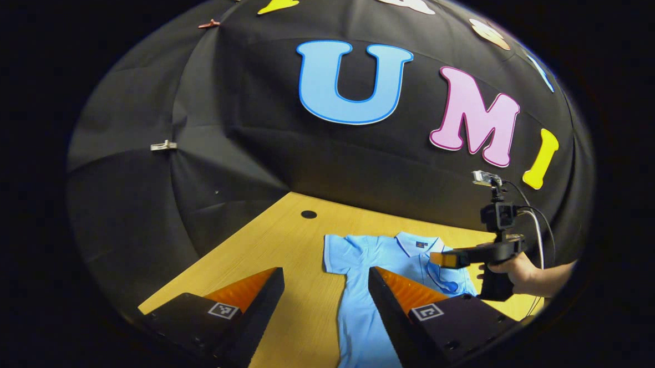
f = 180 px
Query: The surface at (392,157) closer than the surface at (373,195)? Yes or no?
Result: Yes
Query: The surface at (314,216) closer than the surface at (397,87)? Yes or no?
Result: No
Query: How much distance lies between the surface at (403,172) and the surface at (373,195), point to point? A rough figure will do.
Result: ~14 centimeters
